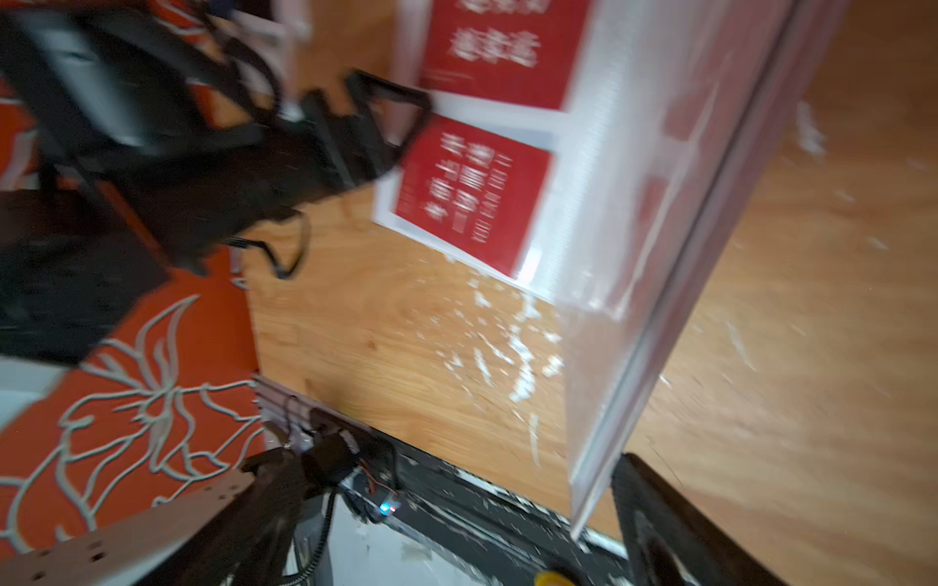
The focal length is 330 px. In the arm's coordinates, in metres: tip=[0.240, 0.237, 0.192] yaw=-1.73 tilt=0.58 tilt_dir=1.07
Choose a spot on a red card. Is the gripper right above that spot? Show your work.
Red card: pixel (474, 174)
Going straight down, the gripper lands at: (594, 299)
Error right in the image ≈ -0.106 m
Error up in the image ≈ 0.086 m
Image right, in the arm's axes = (cos(yaw), sin(yaw)) = (cos(-1.73), sin(-1.73)) = (-0.159, -0.987)
Image up, in the arm's axes = (-sin(yaw), cos(yaw)) = (0.987, -0.159)
Move = error right * image right + error up * image up = -0.106 * (-0.159, -0.987) + 0.086 * (0.987, -0.159) = (0.102, 0.091) m
Target = tip + move = (0.240, 0.237) + (0.102, 0.091) = (0.342, 0.328) m
Length of the move = sqrt(0.102^2 + 0.091^2) = 0.137 m
Lined up (within 0.02 m)? 0.137 >= 0.02, so no
